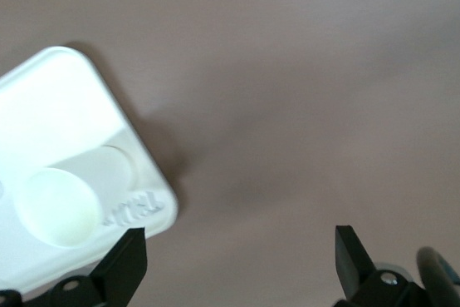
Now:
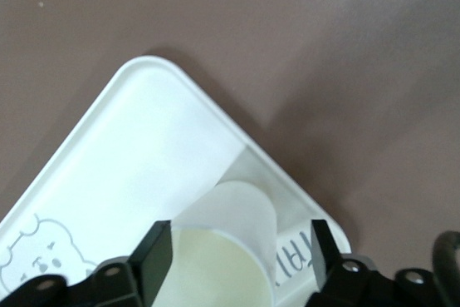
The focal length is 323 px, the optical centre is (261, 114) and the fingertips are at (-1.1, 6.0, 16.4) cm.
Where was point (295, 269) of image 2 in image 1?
[139, 215]
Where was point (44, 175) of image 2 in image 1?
out of view
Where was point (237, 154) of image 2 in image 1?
[118, 130]
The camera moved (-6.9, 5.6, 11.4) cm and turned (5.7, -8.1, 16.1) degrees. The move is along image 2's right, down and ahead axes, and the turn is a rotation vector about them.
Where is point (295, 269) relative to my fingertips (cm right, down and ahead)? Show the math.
Same point in image 1: (139, 215)
Lens distortion: small
Without the rotation = (139, 215) rotated by (-5.7, 8.1, -16.1) degrees = (221, 271)
Parallax in x = 221 - 295 = -74 px
Pixels from centre = 221 - 261 = -40 px
Depth = (focal length × move right - pixels from centre × move ahead) / parallax = (323 × (-6.9) - (-40) × 11.4) / (-74) = (-2228.7 - (-456)) / (-74) = -1772.7 / (-74) = 24.0 cm
Right of the camera = (x - centre x) × depth / focal length = (295 - 261) × 24.0 / 323 = 2.5 cm
Down from the camera = (y - centre y) × depth / focal length = (269 - 114) × 24.0 / 323 = 11.5 cm
Offset = (right, down, depth) - fingertips = (2.5, 11.5, 24.0) - (-1.1, 6.0, 16.4) = (3.6, 5.5, 7.6) cm
Between the fingers? no
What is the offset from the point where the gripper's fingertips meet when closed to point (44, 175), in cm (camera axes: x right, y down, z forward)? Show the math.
Same point in image 1: out of view, so can't triangulate
Depth by eye ≈ 25.9 cm
Right of the camera ≈ -17.7 cm
Down from the camera ≈ 4.9 cm
Offset = (right, down, depth) - fingertips = (-17.7, 4.9, 25.9) - (-1.1, 6.0, 16.4) = (-16.6, -1.1, 9.5) cm
Between the fingers? no
